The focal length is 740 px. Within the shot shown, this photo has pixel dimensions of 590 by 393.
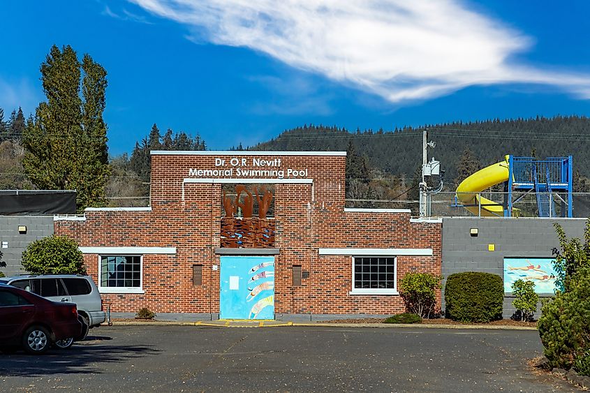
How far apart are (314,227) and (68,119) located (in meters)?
23.0

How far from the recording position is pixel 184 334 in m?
22.3

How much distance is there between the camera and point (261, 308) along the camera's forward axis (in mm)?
26859

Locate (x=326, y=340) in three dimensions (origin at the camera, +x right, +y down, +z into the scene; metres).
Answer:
(0.87, 3.98, 20.56)

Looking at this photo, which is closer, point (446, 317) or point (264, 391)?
point (264, 391)

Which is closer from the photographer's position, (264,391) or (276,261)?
(264,391)

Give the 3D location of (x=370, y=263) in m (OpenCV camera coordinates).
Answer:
(2.76, 2.46, 27.25)

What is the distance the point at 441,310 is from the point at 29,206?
16141 millimetres

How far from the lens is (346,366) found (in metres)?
14.9

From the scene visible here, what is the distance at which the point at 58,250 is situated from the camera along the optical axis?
26.0 m

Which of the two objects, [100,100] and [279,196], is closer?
[279,196]

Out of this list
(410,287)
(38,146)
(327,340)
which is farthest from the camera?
(38,146)

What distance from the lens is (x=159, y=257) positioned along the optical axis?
2703 centimetres

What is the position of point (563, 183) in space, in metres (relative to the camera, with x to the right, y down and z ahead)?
(11.51, -0.54, 31.91)

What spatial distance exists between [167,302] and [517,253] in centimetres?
1294

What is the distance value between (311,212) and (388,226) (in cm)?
288

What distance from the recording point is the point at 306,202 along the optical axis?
27.0 metres

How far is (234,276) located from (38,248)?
691cm

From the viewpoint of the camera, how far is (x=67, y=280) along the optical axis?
20.4m

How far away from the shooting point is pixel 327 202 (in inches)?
1066

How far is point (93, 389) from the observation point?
11.5 metres

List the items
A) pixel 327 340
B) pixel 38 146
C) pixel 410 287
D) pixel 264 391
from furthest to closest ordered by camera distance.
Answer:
pixel 38 146, pixel 410 287, pixel 327 340, pixel 264 391

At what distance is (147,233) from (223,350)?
33.2ft
